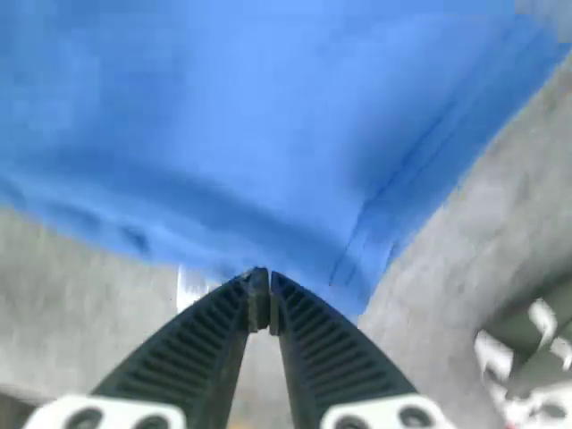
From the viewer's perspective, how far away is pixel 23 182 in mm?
193

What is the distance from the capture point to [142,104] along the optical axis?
0.178 meters

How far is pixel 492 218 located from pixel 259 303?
0.134 meters

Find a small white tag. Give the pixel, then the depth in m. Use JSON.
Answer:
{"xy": [192, 286], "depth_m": 0.220}

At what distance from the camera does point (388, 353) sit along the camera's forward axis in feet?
0.773

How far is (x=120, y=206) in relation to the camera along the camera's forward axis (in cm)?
19.3

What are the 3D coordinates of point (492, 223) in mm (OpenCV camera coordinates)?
(102, 6, 197)

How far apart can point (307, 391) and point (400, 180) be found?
12.7cm

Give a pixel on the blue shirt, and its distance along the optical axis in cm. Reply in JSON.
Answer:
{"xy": [268, 135], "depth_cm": 18.0}

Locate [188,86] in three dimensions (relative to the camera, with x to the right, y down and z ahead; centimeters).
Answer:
(-4.1, -5.3, 17.3)

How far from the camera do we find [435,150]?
7.14 inches

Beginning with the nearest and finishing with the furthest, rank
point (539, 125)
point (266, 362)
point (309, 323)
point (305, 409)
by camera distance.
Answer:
point (305, 409) < point (309, 323) < point (539, 125) < point (266, 362)

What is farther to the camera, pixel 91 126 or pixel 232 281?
pixel 91 126

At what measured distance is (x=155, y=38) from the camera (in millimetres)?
166

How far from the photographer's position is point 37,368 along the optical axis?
250mm

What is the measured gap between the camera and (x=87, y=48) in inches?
6.67

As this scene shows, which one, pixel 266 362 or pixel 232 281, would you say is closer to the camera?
pixel 232 281

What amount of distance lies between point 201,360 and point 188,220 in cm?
11.1

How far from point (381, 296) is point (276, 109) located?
114 millimetres
